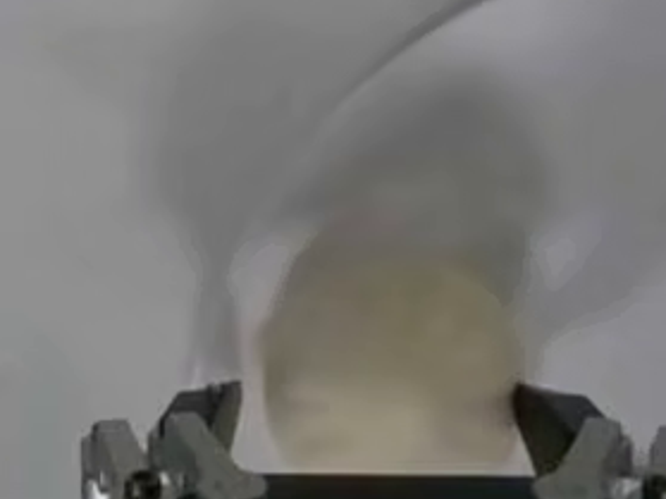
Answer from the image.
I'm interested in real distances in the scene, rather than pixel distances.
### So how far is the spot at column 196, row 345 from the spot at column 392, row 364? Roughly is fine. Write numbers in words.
seven centimetres

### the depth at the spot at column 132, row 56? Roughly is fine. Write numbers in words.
twenty-seven centimetres

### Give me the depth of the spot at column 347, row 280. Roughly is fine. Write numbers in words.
twenty-three centimetres

